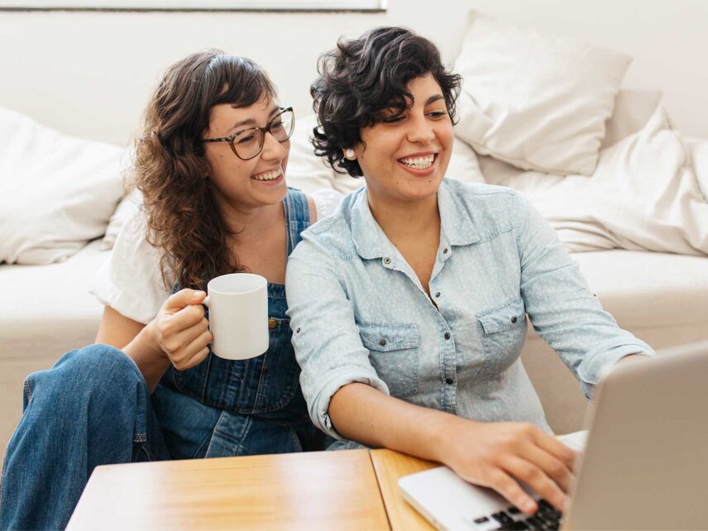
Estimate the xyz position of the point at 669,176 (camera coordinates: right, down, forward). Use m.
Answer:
(0.92, -0.26, 2.17)

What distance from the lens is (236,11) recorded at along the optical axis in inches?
103

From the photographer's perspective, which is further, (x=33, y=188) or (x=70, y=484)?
(x=33, y=188)

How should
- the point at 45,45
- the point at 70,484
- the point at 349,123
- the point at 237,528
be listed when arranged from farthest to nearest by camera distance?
the point at 45,45, the point at 349,123, the point at 70,484, the point at 237,528

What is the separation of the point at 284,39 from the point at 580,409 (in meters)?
1.61

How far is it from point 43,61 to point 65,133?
0.82 ft

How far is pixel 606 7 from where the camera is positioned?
2695 millimetres

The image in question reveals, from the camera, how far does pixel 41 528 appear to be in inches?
42.4

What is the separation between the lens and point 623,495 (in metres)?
0.59

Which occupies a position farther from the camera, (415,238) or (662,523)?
(415,238)

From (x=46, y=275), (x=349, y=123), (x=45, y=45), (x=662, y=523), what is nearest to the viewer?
(x=662, y=523)

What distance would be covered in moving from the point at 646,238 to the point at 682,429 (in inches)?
62.1

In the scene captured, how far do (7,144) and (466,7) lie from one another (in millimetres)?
1606

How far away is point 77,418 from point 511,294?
0.70 metres

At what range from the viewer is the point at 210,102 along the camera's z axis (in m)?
1.31

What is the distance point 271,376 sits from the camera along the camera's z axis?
1.35m

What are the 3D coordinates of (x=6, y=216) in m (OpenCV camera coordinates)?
(-0.97, -0.14, 2.12)

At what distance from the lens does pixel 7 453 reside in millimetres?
1089

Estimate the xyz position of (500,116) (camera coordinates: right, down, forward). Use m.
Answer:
(0.47, -0.48, 2.39)

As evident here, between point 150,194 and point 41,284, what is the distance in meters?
0.71

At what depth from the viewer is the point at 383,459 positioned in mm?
915

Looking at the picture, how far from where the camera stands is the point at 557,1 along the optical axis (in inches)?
106

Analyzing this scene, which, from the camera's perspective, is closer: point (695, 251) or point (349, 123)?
point (349, 123)
